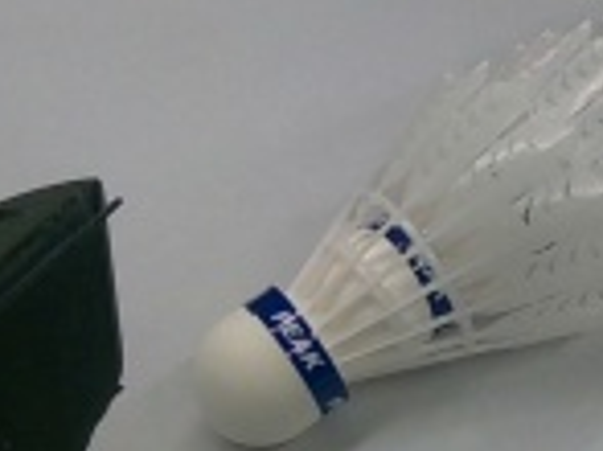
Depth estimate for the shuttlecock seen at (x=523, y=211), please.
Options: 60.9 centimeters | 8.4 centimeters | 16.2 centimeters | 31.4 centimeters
16.2 centimeters
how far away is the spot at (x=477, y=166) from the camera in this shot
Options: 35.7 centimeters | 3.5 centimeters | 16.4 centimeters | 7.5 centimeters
16.4 centimeters
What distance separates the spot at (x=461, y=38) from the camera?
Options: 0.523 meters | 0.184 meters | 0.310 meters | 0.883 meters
0.310 meters
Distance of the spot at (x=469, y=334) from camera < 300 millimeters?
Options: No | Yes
Yes
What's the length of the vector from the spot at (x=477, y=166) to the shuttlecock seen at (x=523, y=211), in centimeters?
1.2 centimeters.
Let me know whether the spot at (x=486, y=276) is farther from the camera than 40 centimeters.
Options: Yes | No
No
